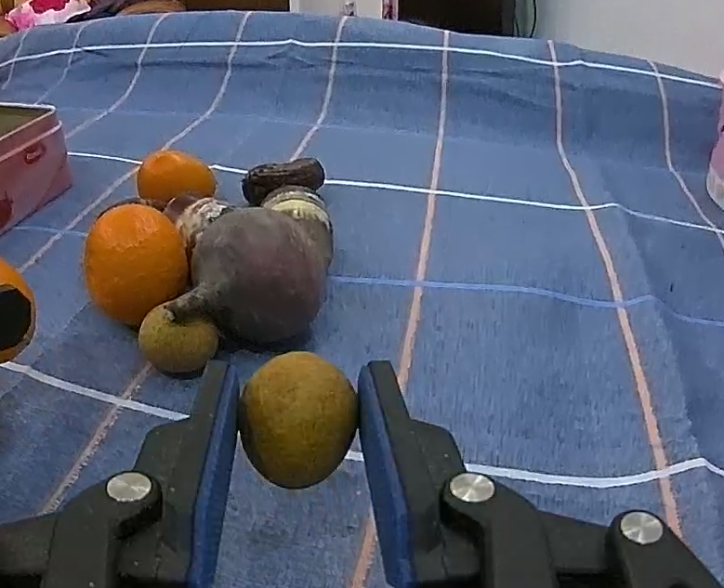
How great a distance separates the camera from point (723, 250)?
0.280 meters

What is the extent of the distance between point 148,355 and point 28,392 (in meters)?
0.047

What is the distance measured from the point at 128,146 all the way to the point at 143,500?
33.7 centimetres

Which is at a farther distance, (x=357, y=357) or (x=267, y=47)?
(x=267, y=47)

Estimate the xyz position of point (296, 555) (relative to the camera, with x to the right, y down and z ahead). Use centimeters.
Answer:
(-1.6, 6.9, 13.9)

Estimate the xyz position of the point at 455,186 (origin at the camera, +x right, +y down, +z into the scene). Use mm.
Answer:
(55, -61, 324)

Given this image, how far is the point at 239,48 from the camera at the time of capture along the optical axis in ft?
1.443

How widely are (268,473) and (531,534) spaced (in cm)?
5.9

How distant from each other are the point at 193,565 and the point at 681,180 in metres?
0.399

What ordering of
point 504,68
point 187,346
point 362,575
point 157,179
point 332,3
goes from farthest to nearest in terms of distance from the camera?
point 332,3, point 504,68, point 157,179, point 187,346, point 362,575

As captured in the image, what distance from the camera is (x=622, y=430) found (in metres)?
0.175

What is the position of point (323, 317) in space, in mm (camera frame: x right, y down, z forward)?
(-15, 9, 222)

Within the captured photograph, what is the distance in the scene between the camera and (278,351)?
20.5 cm

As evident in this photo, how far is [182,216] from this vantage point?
22.7 centimetres

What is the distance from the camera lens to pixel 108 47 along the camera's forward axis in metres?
0.461

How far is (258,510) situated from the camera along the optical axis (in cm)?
15.0

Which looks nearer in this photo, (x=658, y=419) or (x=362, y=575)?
(x=362, y=575)

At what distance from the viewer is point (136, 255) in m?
0.191

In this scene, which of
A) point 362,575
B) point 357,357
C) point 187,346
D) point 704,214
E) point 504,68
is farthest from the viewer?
point 504,68

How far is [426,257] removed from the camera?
260mm

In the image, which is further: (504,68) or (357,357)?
(504,68)

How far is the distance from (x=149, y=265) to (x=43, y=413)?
65 millimetres

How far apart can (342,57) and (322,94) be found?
0.125ft
